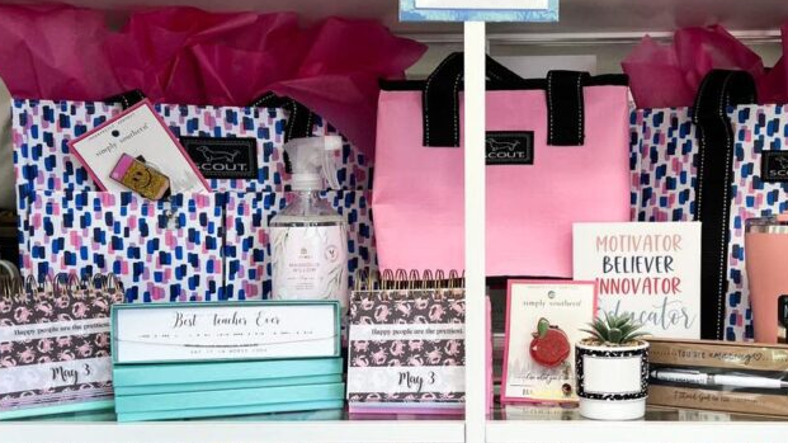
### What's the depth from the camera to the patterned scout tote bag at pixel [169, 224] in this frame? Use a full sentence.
The distance from the camera to the patterned scout tote bag at pixel [169, 224] is 131 centimeters.

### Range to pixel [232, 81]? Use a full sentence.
The z-distance from the camera to pixel [232, 81] is 133 centimeters.

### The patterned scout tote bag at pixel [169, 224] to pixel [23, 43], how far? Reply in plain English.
Straight-line distance, the patterned scout tote bag at pixel [169, 224] to pixel [23, 43]: 21 centimeters.

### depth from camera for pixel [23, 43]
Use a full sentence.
The estimated depth of pixel [23, 43] from the camera is 127 centimeters.

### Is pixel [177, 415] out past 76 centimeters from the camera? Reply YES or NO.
YES

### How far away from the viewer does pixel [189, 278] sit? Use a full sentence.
From the viewpoint of this photo, pixel [189, 278] is 132 centimeters away.

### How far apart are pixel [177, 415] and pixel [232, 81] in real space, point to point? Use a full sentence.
Pixel [177, 415] and pixel [232, 81] are 34 centimeters apart.

